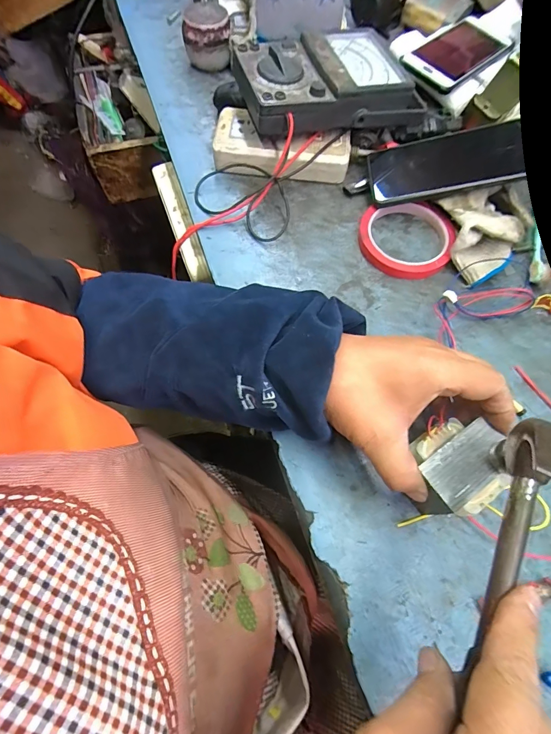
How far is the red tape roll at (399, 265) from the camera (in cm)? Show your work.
Opposite edges: (358, 240), (455, 240)
Actual span across the line of sight ~ 10.1 cm
Apparent span = 455 - 358 = 97 px
Focal length ~ 380 px
Depth = focal length * actual span / apparent span = 380 * 10.1 / 97 = 39.6 cm
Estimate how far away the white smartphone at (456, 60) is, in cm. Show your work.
Opposite edges: (401, 62), (511, 44)
Actual span across the line of sight ~ 13.9 cm
Apparent span = sqrt((511 - 401)**2 + (62 - 44)**2) = 111 px
Depth = focal length * actual span / apparent span = 380 * 13.9 / 111 = 47.6 cm
